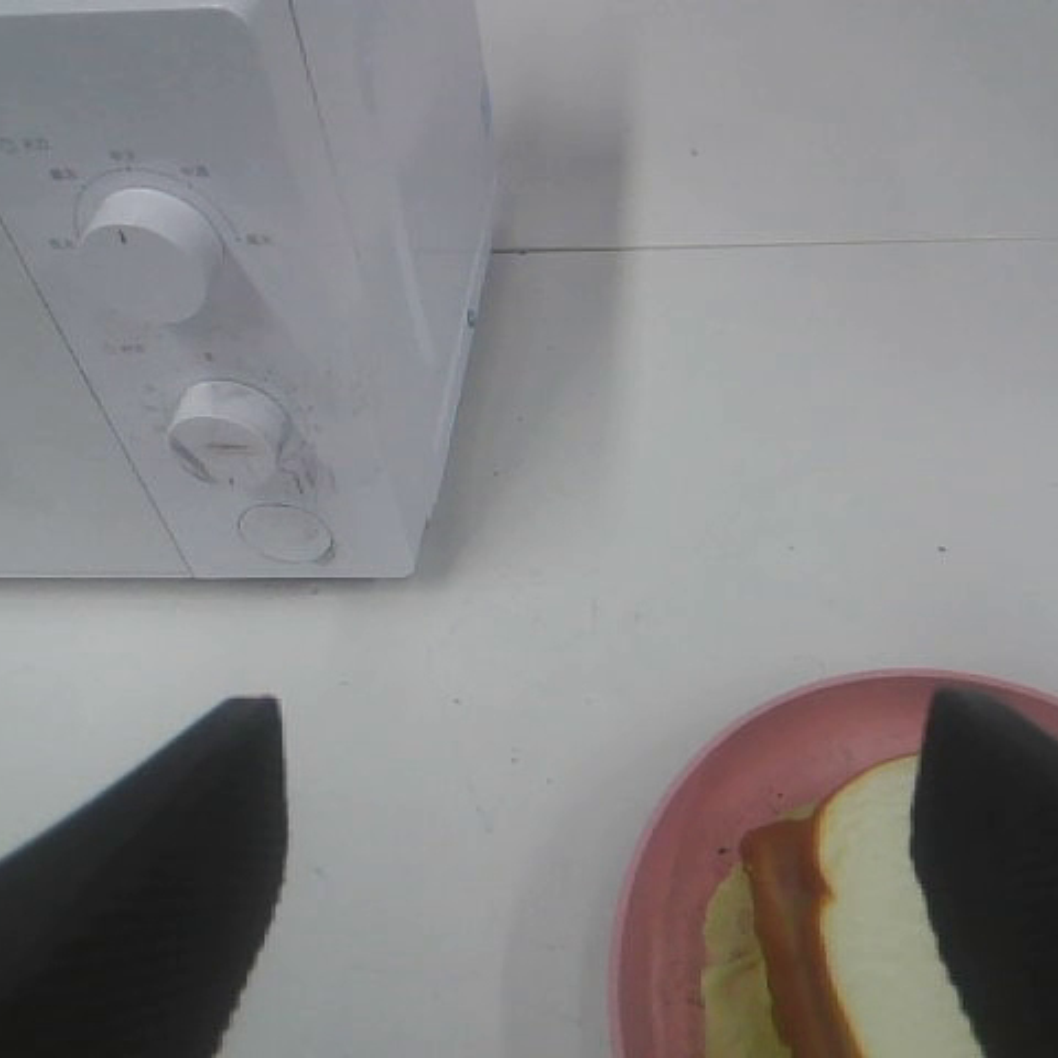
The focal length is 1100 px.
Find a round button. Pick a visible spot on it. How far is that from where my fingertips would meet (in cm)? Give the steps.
Where the fingertips would meet: pixel (601, 772), depth ≈ 12.0 cm
Round button: pixel (150, 252), depth ≈ 31.3 cm
Ahead = object depth - fingertip depth = 31.3 - 12.0 = 19.3 cm
Right of the fingertips ≈ -12.7 cm
Down from the fingertips ≈ -9.7 cm
Distance = √(ahead² + right² + down²) = √(19.3² + (-12.7)² + (-9.7)²) = 25.1 cm
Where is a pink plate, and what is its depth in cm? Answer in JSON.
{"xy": [816, 737], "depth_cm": 38.4}
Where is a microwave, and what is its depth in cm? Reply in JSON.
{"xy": [195, 221], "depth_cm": 31.9}
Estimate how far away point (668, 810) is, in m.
0.357
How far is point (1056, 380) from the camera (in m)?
0.529
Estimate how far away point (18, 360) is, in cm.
36.9
